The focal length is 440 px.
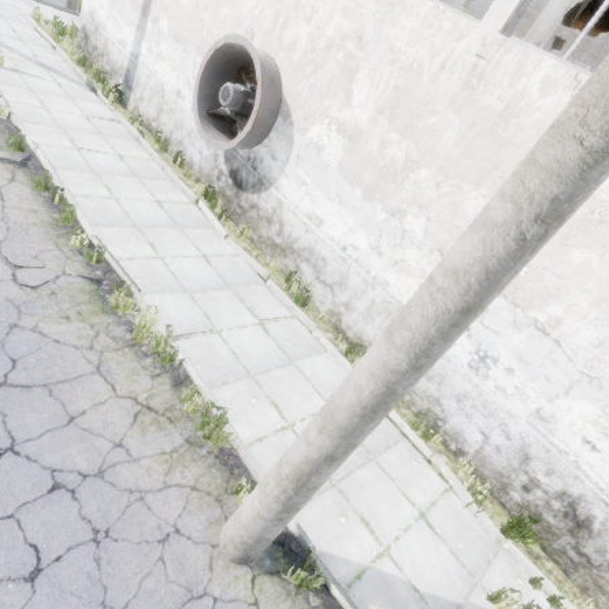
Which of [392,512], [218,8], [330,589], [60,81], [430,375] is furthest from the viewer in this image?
[60,81]

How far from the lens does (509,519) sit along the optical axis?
7130mm

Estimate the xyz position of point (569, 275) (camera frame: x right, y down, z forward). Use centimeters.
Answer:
(362, -37, 640)

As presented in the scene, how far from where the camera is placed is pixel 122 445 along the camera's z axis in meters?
4.80

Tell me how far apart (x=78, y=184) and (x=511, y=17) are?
25.9ft

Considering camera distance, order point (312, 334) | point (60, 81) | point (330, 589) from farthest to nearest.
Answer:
point (60, 81) → point (312, 334) → point (330, 589)

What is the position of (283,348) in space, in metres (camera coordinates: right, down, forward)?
(-0.39, 0.80, 7.72)

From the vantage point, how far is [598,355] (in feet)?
20.6

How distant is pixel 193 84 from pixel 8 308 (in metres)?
7.93

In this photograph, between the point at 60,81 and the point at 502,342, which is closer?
the point at 502,342

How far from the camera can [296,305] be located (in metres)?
8.76

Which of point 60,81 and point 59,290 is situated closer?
point 59,290

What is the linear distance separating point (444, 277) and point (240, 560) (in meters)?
3.59

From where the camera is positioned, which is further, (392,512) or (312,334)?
(312,334)

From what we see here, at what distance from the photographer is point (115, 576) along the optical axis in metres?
3.78

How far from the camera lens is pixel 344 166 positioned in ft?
27.9

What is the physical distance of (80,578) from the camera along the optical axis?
3634 mm

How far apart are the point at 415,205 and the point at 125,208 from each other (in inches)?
222

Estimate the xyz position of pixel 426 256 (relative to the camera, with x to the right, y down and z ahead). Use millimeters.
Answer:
(2024, -785, 7664)

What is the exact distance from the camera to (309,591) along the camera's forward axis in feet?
15.1

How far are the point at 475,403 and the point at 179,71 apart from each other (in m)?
10.5

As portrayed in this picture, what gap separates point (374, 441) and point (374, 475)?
2.20 ft

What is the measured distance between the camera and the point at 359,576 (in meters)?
5.02
